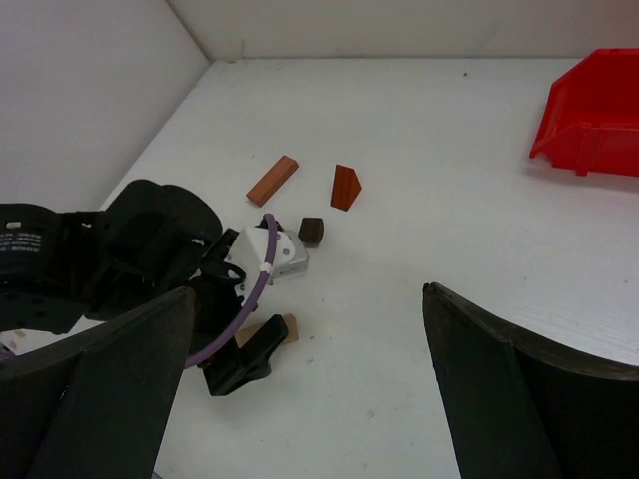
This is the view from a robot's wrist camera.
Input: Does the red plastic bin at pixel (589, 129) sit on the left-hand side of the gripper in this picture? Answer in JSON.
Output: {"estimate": false}
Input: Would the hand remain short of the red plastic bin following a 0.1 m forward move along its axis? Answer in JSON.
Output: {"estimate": true}
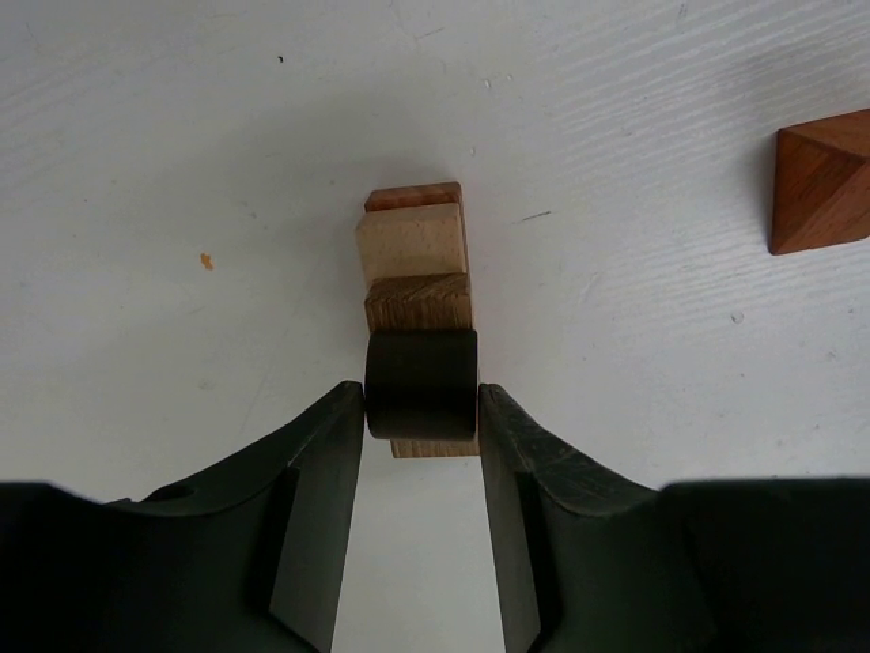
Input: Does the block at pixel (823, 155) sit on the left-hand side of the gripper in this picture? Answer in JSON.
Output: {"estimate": false}
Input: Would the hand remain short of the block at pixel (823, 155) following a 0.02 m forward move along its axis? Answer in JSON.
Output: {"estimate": true}
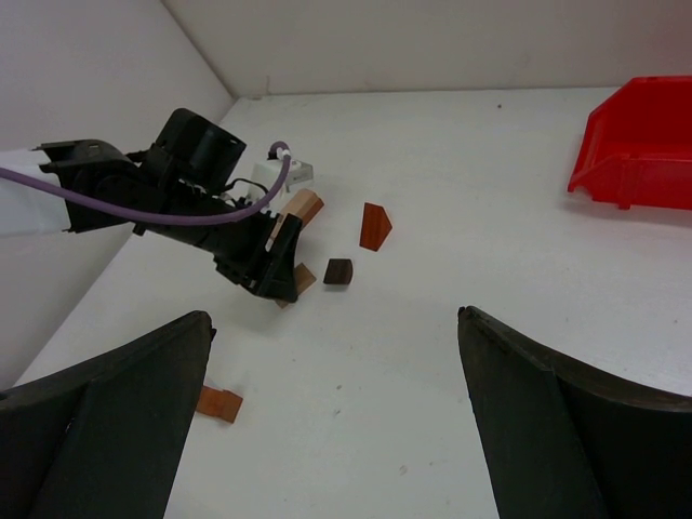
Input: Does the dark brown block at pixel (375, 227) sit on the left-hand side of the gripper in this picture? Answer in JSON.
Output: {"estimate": false}
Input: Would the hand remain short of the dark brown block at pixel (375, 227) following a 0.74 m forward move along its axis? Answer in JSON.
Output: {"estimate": false}
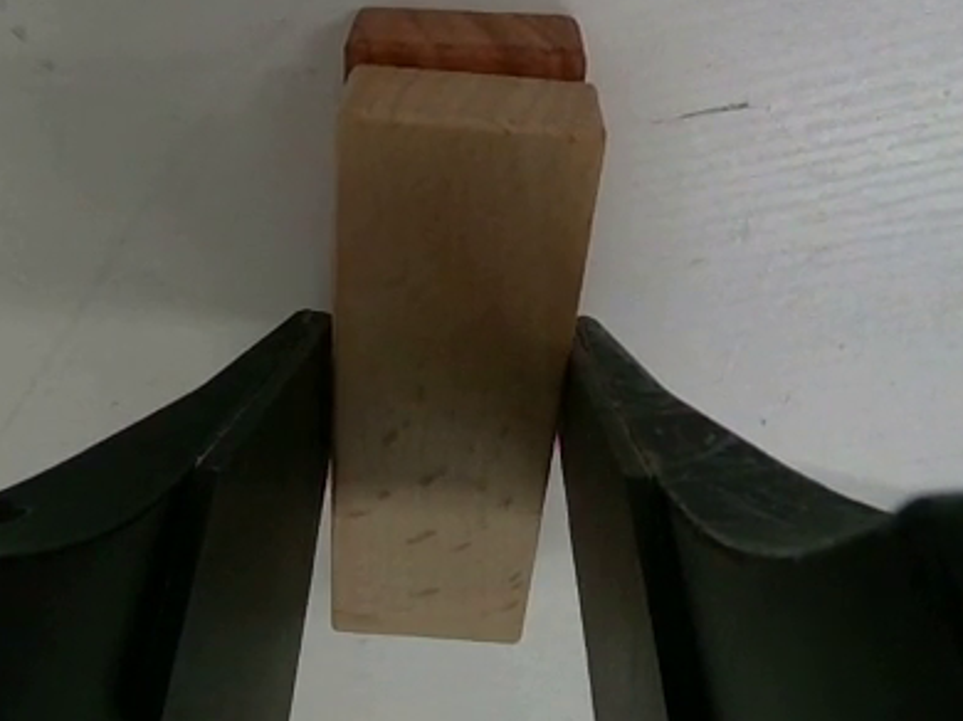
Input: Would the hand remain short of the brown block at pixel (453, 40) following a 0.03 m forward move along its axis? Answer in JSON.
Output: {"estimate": false}
